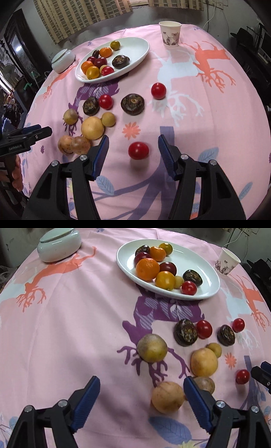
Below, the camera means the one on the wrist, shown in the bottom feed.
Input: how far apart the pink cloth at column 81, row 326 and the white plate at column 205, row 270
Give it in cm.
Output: 33.7cm
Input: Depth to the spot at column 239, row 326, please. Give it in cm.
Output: 21.8cm
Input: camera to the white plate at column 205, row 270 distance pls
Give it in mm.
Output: 291mm
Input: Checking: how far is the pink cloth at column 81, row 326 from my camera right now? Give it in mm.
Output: 198mm
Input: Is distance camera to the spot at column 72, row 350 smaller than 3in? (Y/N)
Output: N
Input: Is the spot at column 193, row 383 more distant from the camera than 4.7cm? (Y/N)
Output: Y
